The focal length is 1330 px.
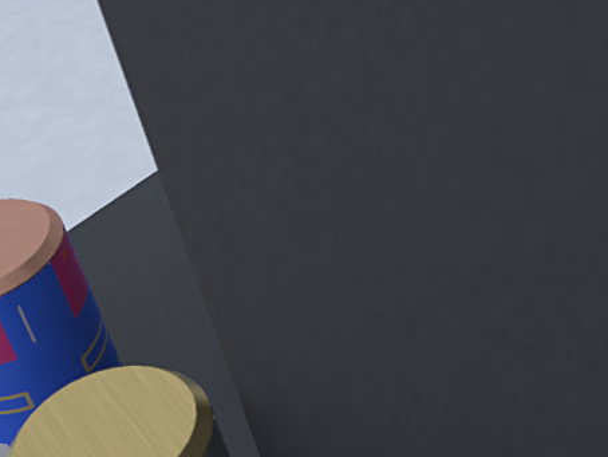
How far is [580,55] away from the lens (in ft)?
0.987

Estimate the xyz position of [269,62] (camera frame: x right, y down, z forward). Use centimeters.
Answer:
(-0.8, -4.1, 32.6)

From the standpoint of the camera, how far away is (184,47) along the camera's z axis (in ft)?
1.086

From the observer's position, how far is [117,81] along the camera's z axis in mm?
2605

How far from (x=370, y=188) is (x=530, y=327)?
0.058 m

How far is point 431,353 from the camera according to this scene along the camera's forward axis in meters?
0.372

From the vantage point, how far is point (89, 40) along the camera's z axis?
2.783 m

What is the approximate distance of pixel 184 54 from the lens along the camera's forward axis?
1.091 ft

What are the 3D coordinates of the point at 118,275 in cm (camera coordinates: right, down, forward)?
(-9.5, 2.4, 68.2)

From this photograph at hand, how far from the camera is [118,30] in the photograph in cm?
33.4

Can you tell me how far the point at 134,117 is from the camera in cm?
247.0

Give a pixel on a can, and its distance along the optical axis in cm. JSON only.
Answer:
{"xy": [4, 314], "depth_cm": 48.5}
